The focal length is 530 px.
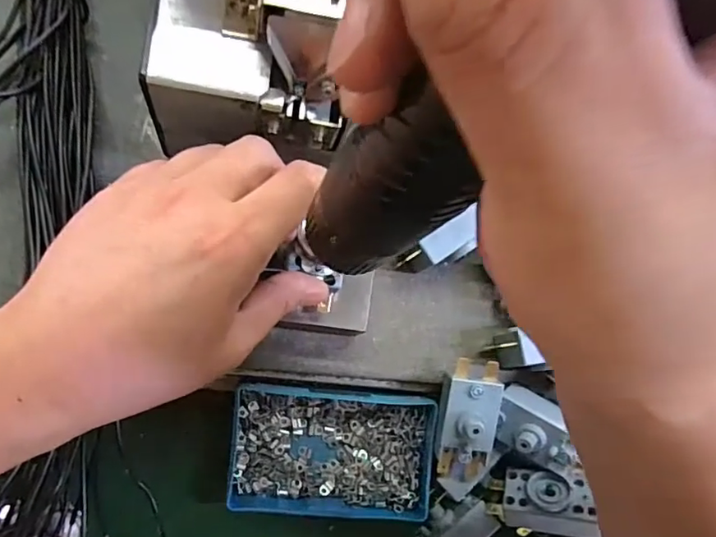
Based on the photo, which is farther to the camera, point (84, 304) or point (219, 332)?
point (219, 332)

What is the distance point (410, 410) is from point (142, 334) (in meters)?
0.185

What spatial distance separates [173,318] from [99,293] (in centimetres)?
2.6

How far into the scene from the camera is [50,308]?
0.163 meters

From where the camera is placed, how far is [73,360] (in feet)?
0.516

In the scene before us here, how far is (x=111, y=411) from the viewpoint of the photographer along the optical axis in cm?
16.7

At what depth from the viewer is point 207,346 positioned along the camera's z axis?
7.34 inches

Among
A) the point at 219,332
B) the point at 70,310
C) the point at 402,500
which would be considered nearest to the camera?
the point at 70,310

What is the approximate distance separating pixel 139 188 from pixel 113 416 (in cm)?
8.6

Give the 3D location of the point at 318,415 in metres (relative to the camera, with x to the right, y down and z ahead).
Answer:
(-0.025, 0.088, 0.302)

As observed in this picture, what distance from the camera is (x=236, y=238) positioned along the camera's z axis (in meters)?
0.182

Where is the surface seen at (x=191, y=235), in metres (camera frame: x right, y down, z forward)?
(-0.058, -0.011, 0.179)

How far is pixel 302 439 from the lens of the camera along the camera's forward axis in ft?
0.985

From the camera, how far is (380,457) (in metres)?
0.305

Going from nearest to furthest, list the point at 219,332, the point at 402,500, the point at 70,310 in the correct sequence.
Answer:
the point at 70,310, the point at 219,332, the point at 402,500

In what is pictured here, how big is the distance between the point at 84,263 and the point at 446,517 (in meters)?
0.244

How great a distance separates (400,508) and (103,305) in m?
0.215

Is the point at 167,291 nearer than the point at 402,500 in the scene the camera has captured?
Yes

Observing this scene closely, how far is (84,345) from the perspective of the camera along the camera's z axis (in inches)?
6.24

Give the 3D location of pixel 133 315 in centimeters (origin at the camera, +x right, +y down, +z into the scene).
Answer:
(-7.5, 1.6, 16.6)

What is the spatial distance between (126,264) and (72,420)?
5.5 cm

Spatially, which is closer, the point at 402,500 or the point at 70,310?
the point at 70,310

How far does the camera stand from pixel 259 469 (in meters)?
0.290
